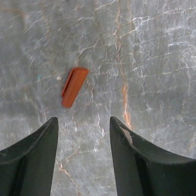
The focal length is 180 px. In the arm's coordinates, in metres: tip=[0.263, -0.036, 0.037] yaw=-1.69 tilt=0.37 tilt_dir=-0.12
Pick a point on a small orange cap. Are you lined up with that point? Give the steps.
Small orange cap: at (74, 86)
Spot straight below the gripper: (84, 100)
Gap right in the picture ≈ -0.008 m
Gap up in the picture ≈ 0.019 m
Picture right, in the arm's axes = (cos(yaw), sin(yaw)) = (cos(-1.69), sin(-1.69)) = (-0.119, -0.993)
Picture up, in the arm's axes = (-sin(yaw), cos(yaw)) = (0.993, -0.119)
Move = gap right × picture right + gap up × picture up = -0.008 × (-0.119, -0.993) + 0.019 × (0.993, -0.119) = (0.020, 0.006) m
New position = tip + move = (0.263, -0.036) + (0.020, 0.006) = (0.283, -0.030) m
Distance to move = √(0.020² + 0.006²) = 0.021 m
Lined up (within 0.02 m)? 0.021 ≥ 0.02, so no
